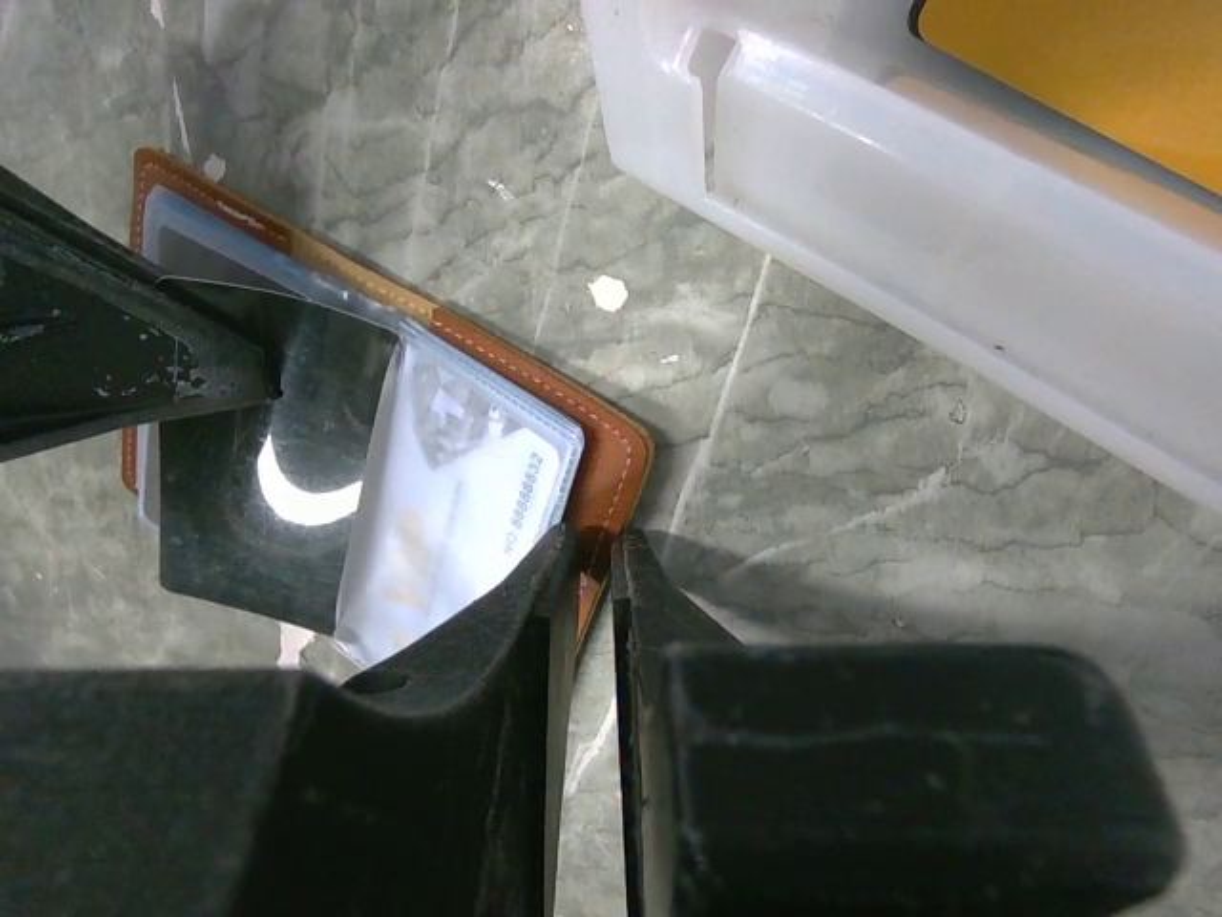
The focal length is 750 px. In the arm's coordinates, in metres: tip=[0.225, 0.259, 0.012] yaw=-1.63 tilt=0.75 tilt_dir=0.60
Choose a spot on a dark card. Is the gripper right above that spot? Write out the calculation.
Dark card: pixel (220, 518)
Where the gripper would land: (609, 537)
Error right in the picture ≈ -0.105 m
Error up in the picture ≈ -0.012 m (as if seen from straight overhead; perspective puts the point's pixel above the landing spot)
Picture right, in the arm's axes = (cos(yaw), sin(yaw)) = (cos(-1.63), sin(-1.63)) = (-0.059, -0.998)
Picture up, in the arm's axes = (-sin(yaw), cos(yaw)) = (0.998, -0.059)
Move = error right × picture right + error up × picture up = -0.105 × (-0.059, -0.998) + (-0.012) × (0.998, -0.059) = (-0.006, 0.105) m
Goal = tip + move = (0.225, 0.259) + (-0.006, 0.105) = (0.219, 0.364) m
Distance to move = √((-0.006)² + 0.105²) = 0.105 m
Lined up (within 0.02 m)? 0.105 ≥ 0.02, so no
